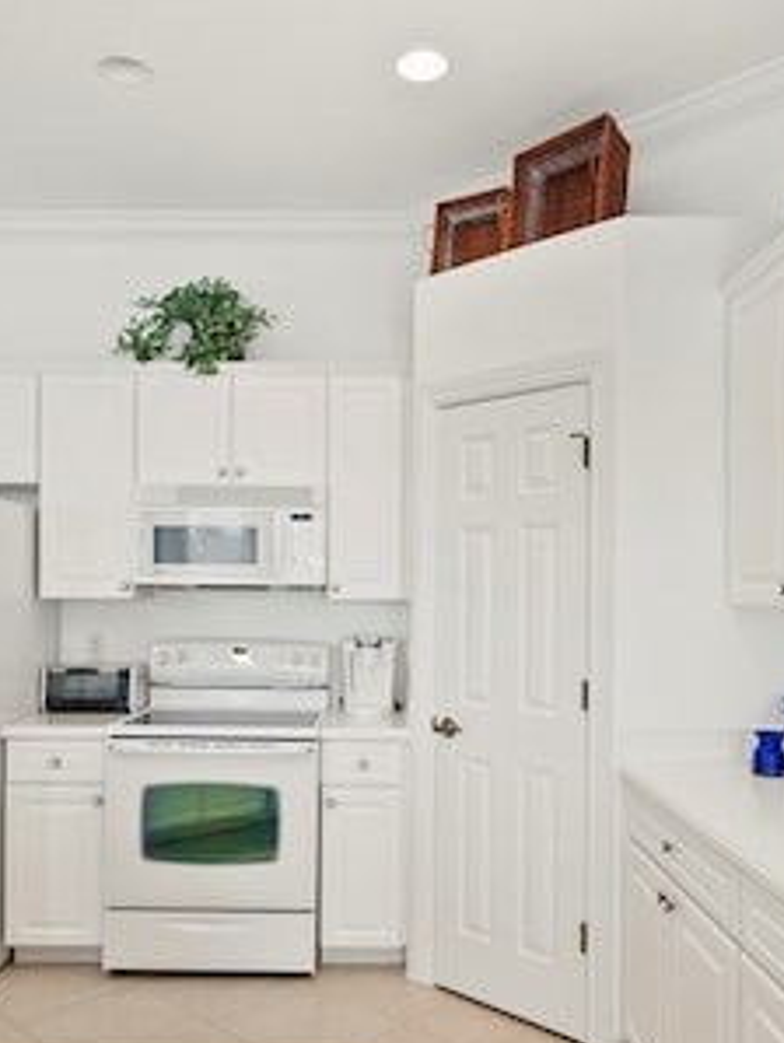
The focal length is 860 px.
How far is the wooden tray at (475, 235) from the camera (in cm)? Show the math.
Endpoints: (505, 186), (432, 273)
True size ≈ 42.8 cm
Size in the image = √((505 − 432)² + (273 − 186)²) = 114 px
Depth = focal length × true size / size in the image = 860 × 42.8 / 114 = 322.9 cm
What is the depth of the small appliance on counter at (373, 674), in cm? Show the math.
Endpoints: (369, 636), (369, 723)
True size ≈ 36.0 cm
Size in the image = 723 − 636 = 87 px
Depth = focal length × true size / size in the image = 860 × 36.0 / 87 = 355.9 cm
